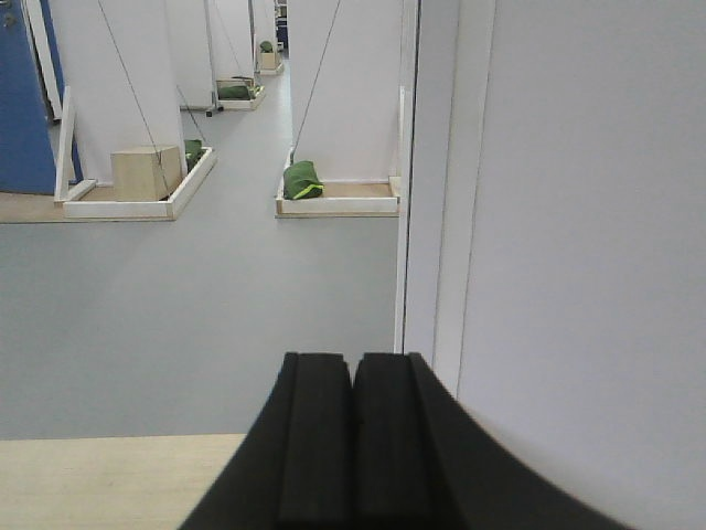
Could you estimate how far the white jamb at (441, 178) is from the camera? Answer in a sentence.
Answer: The white jamb at (441, 178) lies at roughly 50.4 cm from the camera.
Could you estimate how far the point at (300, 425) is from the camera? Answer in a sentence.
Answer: The point at (300, 425) lies at roughly 8.7 cm from the camera.
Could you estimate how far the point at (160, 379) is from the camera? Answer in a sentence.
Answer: The point at (160, 379) lies at roughly 162.4 cm from the camera.
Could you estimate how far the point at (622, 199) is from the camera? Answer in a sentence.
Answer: The point at (622, 199) lies at roughly 50.7 cm from the camera.
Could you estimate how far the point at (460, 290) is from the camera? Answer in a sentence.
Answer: The point at (460, 290) lies at roughly 54.7 cm from the camera.
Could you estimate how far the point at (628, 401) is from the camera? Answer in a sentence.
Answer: The point at (628, 401) lies at roughly 59.9 cm from the camera.
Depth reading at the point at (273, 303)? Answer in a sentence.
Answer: From the lens, the point at (273, 303) is about 205.0 cm away.
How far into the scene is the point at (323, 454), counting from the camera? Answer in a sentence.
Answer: The point at (323, 454) appears at a camera distance of 8.0 cm.
